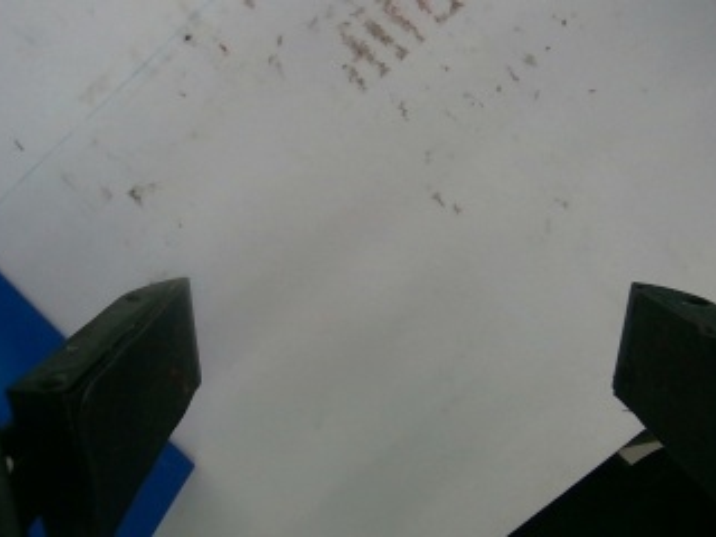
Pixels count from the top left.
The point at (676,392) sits 0.079m from the camera.
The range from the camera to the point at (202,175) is 0.215m.
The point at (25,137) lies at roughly 0.212m from the camera.
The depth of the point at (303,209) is 0.218m.
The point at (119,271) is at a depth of 0.220m.
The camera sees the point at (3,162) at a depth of 0.213m.
